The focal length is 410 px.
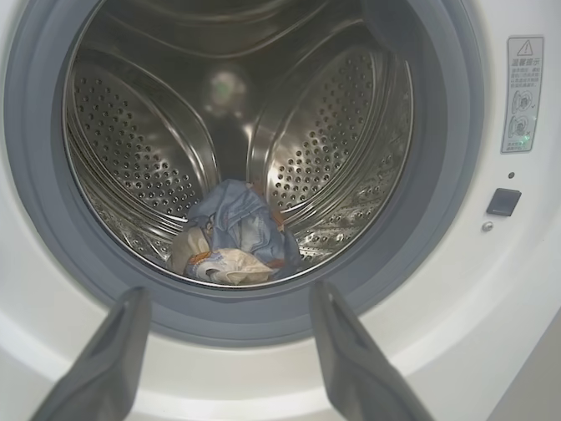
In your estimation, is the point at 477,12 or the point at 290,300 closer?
the point at 477,12

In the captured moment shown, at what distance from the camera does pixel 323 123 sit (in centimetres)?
64.1

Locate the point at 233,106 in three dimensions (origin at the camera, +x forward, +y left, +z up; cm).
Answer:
(61.2, 7.0, 15.2)

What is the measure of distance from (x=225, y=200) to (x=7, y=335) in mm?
267

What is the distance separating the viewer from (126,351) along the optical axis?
0.253 ft

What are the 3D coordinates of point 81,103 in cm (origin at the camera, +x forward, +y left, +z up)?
(57.9, 28.8, 15.5)

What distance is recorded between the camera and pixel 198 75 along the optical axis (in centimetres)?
59.0

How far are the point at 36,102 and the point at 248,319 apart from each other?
0.234 metres

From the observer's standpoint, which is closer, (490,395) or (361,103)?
(490,395)

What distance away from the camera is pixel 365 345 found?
7.8 cm

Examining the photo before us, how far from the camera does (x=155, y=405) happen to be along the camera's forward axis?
352mm

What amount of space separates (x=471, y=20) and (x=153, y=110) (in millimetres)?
446

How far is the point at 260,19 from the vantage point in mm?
565

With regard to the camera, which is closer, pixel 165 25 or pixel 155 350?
pixel 155 350

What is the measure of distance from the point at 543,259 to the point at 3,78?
420 millimetres

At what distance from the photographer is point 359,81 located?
24.53 inches

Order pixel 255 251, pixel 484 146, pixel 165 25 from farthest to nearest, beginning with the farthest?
pixel 165 25 → pixel 255 251 → pixel 484 146

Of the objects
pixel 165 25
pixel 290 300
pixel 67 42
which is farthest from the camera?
pixel 165 25

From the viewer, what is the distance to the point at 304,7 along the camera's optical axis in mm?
565

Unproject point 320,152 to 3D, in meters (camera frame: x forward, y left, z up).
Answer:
(0.655, -0.063, 0.089)

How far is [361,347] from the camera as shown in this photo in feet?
0.255

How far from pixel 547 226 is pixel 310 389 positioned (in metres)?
0.250

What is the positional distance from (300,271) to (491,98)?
0.749 ft
